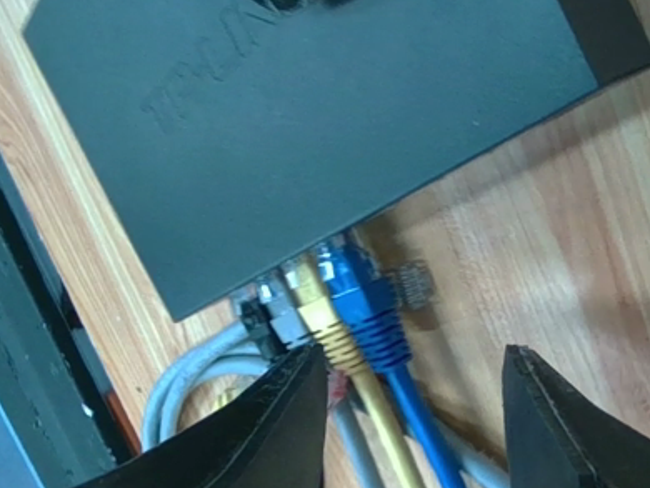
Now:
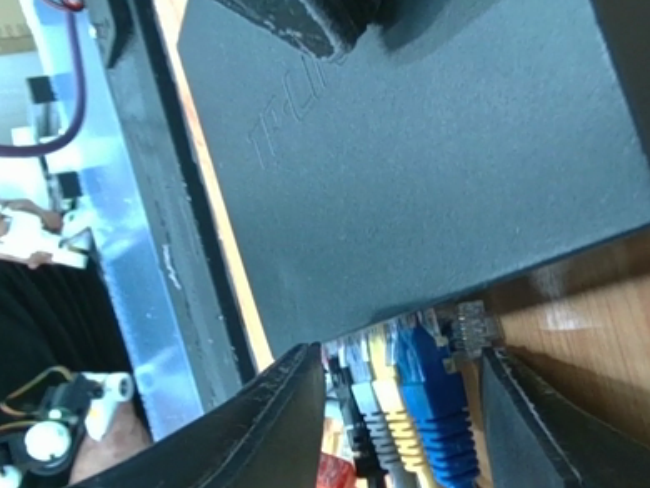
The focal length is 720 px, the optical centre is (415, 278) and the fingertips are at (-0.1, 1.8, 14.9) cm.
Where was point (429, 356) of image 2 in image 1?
[357, 266]
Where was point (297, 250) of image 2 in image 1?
[210, 204]
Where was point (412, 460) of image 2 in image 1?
[347, 364]
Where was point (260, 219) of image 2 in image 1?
[156, 186]
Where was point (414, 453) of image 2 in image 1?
[349, 358]
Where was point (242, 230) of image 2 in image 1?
[128, 203]
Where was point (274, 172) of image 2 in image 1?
[178, 135]
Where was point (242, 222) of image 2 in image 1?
[129, 195]
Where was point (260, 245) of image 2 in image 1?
[156, 212]
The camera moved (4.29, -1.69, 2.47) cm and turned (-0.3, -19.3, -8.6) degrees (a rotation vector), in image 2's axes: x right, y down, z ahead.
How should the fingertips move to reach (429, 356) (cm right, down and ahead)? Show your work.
Match in image 1: (357, 266)
Lens distortion: small
Corrected for the turn = (357, 266) rotated by (0.3, 19.3, 8.6) degrees = (606, 272)
Parallax in x = 606 - 429 = 177 px
Pixels from centre = 606 - 415 = 191 px
Depth = (focal length * move right - pixels from centre * move ahead) / parallax = (720 * 4.29 - 191 * 2.47) / 177 = (3088.8 - 471.77) / 177 = 2617.03 / 177 = 14.8 cm
Right of the camera = (x - centre x) * depth / focal length = (429 - 415) * 14.8 / 720 = 0.3 cm
Down from the camera = (y - centre y) * depth / focal length = (356 - 278) * 14.8 / 720 = 1.6 cm
Offset = (right, down, depth) - fingertips = (0.3, 1.6, 14.8) - (-0.1, 1.8, 14.9) = (0.4, -0.2, -0.1) cm
Between the fingers? yes
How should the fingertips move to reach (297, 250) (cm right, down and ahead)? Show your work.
Match in image 1: (210, 204)
Lens distortion: small
Corrected for the turn = (210, 204) rotated by (0.3, 19.3, 8.6) degrees = (470, 192)
Parallax in x = 470 - 297 = 173 px
Pixels from centre = 470 - 415 = 55 px
Depth = (focal length * move right - pixels from centre * move ahead) / parallax = (720 * 4.29 - 55 * 2.47) / 173 = (3088.8 - 135.85) / 173 = 2952.95 / 173 = 17.1 cm
Right of the camera = (x - centre x) * depth / focal length = (297 - 415) * 17.1 / 720 = -2.8 cm
Down from the camera = (y - centre y) * depth / focal length = (250 - 278) * 17.1 / 720 = -0.7 cm
Offset = (right, down, depth) - fingertips = (-2.8, -0.7, 17.1) - (-0.1, 1.8, 14.9) = (-2.7, -2.5, 2.2) cm
Between the fingers? no
